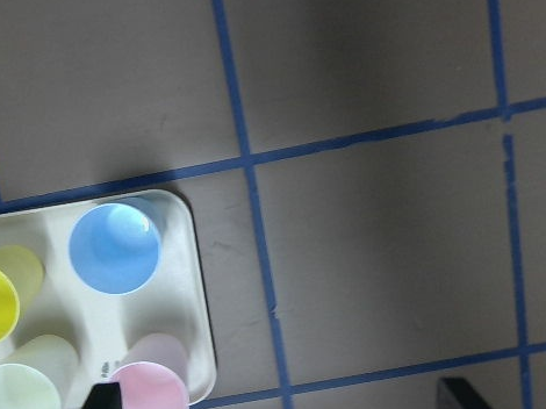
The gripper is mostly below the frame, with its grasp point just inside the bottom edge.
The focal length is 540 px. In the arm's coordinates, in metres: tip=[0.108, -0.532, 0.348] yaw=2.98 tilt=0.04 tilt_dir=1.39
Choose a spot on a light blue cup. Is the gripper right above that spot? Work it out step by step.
Light blue cup: pixel (116, 238)
Where the gripper would land: (250, 205)
Offset right in the image ≈ -0.125 m
Offset up in the image ≈ -0.024 m
Image right, in the arm's axes = (cos(yaw), sin(yaw)) = (cos(2.98), sin(2.98)) = (-0.987, 0.161)
Image up, in the arm's axes = (-sin(yaw), cos(yaw)) = (-0.161, -0.987)
Move = offset right × image right + offset up × image up = -0.125 × (-0.987, 0.161) + (-0.024) × (-0.161, -0.987) = (0.127, 0.004) m
Goal = tip + move = (0.108, -0.532) + (0.127, 0.004) = (0.235, -0.528) m
Distance to move = √(0.127² + 0.004²) = 0.127 m
Lined up (within 0.02 m)? 0.127 ≥ 0.02, so no
